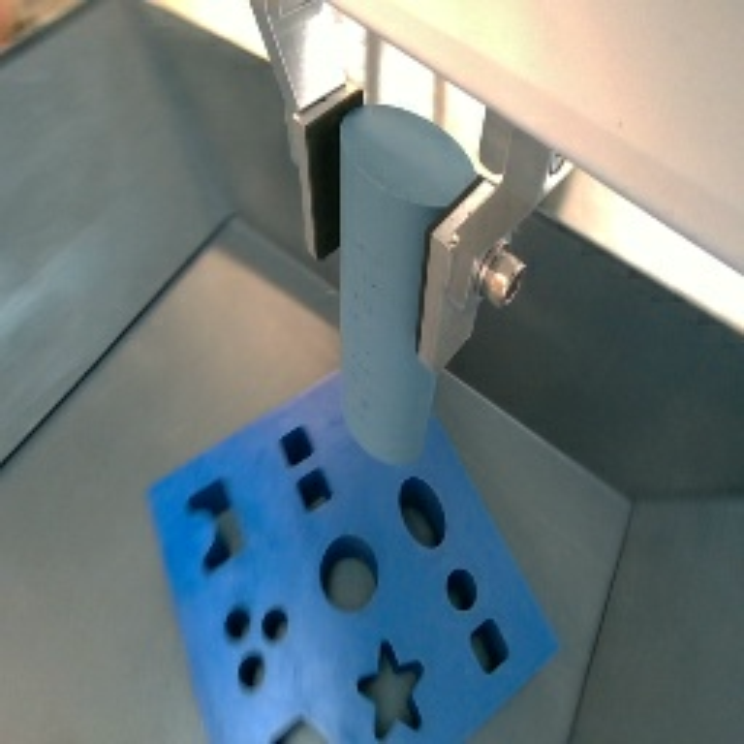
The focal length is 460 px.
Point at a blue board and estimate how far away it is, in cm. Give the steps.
Location: (263, 536)
Opposite edges: (191, 666), (485, 512)
Size in the image = sqrt((485 - 191)^2 + (666 - 512)^2) = 332 px
True size ≈ 22.8 cm
Depth = focal length * true size / size in the image = 460 * 22.8 / 332 = 31.6 cm
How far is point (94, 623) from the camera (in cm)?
36.3
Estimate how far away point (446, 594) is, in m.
0.329
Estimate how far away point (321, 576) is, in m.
0.339
